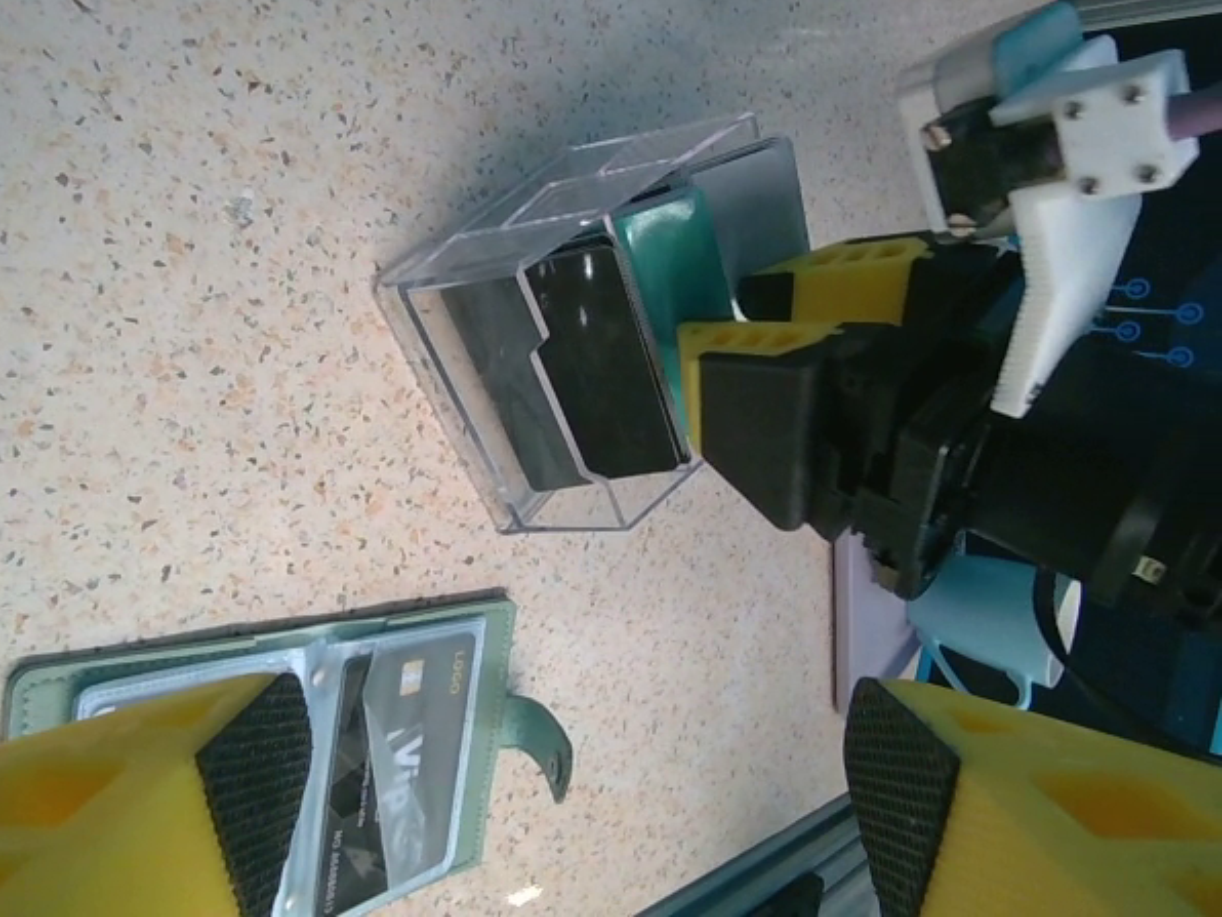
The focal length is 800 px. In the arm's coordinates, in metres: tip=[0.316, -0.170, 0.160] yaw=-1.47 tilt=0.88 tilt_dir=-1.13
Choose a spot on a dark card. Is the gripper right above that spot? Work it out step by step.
Dark card: pixel (392, 755)
Going straight down, the gripper lands at: (111, 478)
Gap right in the picture ≈ 0.069 m
Gap up in the picture ≈ -0.106 m
Picture right, in the arm's axes = (cos(yaw), sin(yaw)) = (cos(-1.47), sin(-1.47)) = (0.101, -0.995)
Picture up, in the arm's axes = (-sin(yaw), cos(yaw)) = (0.995, 0.101)
Move = gap right · picture right + gap up · picture up = 0.069 · (0.101, -0.995) + (-0.106) · (0.995, 0.101) = (-0.099, -0.079) m
Target = tip + move = (0.316, -0.170) + (-0.099, -0.079) = (0.217, -0.249) m
Distance to move = √((-0.099)² + (-0.079)²) = 0.127 m
Lined up (within 0.02 m)? 0.127 ≥ 0.02, so no
